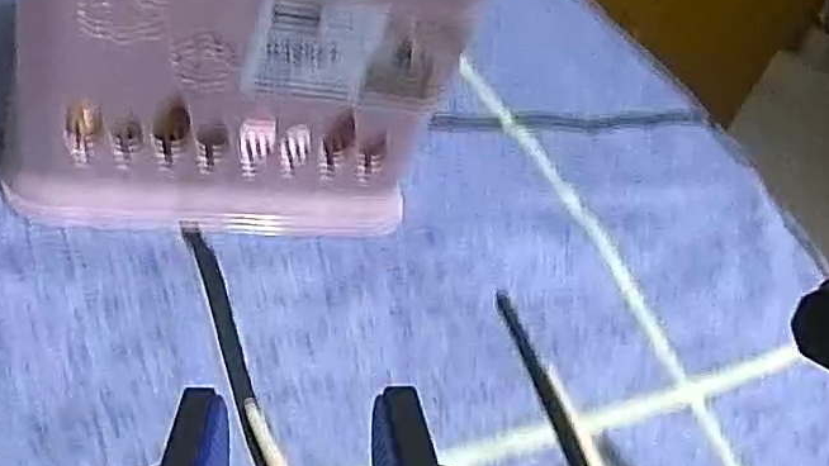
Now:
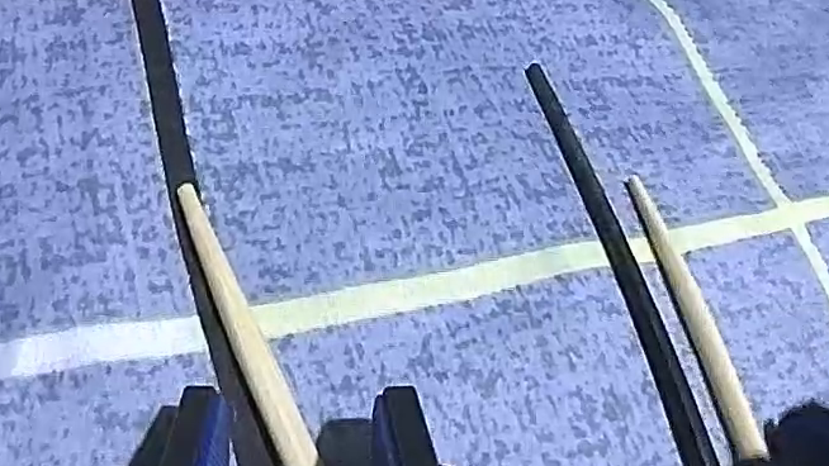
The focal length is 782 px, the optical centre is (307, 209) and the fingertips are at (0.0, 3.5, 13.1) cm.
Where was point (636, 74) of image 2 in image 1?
[569, 291]
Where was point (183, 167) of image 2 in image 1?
[245, 390]
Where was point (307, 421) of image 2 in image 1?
out of view
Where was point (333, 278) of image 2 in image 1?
out of view
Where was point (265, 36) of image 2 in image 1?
[294, 284]
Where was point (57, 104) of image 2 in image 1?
[153, 344]
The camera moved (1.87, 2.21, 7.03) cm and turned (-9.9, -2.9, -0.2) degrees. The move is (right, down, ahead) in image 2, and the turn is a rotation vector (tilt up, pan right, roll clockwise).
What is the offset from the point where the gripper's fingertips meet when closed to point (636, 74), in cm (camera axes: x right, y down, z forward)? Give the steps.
Same point in image 1: (569, 291)
Lens distortion: too large to triangulate
Depth ≈ 21.5 cm
Right of the camera ≈ 9.8 cm
Down from the camera ≈ -4.0 cm
From the fingertips = (right, down, depth) − fingertips = (9.8, -4.0, 21.5) − (0.0, 3.5, 13.1) = (9.8, -7.5, 8.4) cm
Between the fingers? no
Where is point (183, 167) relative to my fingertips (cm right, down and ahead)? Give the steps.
Same point in image 1: (245, 390)
Lens distortion: small
Without the rotation = (245, 390) rotated by (9.9, 2.9, 0.2) degrees = (285, 251)
Shift in x = 285 − 183 = 102 px
Pixels from centre = 285 − 307 = -22 px
Depth = (focal length × move right − pixels from centre × move ahead) ÷ shift = (782 × 1.87 − (-22) × 7.03) ÷ 102 = (1462.34 − (-154.66)) ÷ 102 = 1617 ÷ 102 = 15.9 cm
Right of the camera = (x − centre x) × depth ÷ focal length = (183 − 307) × 15.9 ÷ 782 = -2.5 cm
Down from the camera = (y − centre y) × depth ÷ focal length = (167 − 209) × 15.9 ÷ 782 = -0.9 cm
From the fingertips = (right, down, depth) − fingertips = (-2.5, -0.9, 15.9) − (0.0, 3.5, 13.1) = (-2.5, -4.4, 2.8) cm
Between the fingers? no
